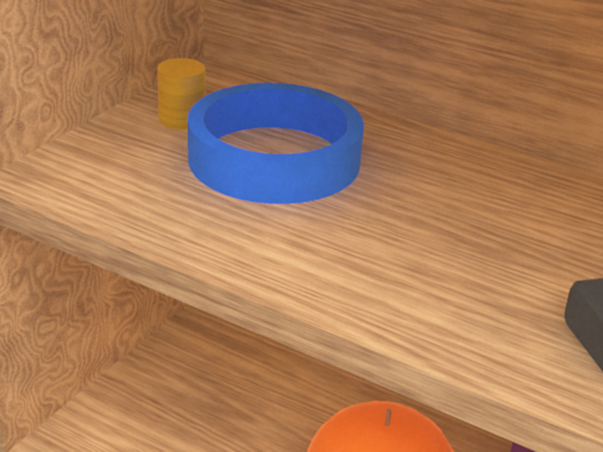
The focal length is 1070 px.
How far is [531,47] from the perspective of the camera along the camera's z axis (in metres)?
0.57

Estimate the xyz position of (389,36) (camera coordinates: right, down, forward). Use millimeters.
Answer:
(50, -107, 609)

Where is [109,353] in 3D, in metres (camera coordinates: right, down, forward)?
(-0.126, 0.084, 0.700)

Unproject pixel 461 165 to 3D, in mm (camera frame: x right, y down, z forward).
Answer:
(86, -33, 581)

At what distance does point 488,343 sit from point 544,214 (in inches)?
4.52

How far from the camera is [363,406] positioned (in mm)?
579

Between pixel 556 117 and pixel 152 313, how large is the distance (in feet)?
1.01

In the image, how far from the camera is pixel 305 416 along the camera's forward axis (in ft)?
2.22

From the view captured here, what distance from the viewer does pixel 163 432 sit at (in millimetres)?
657

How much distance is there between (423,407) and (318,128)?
20.6 cm

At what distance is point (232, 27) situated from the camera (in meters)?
0.66

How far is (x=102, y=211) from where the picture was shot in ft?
1.71

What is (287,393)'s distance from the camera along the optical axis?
0.69 metres

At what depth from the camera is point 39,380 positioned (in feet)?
2.10

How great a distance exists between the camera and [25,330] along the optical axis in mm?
614

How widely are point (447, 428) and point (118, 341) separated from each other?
0.22 metres

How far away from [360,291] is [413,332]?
3.5 centimetres
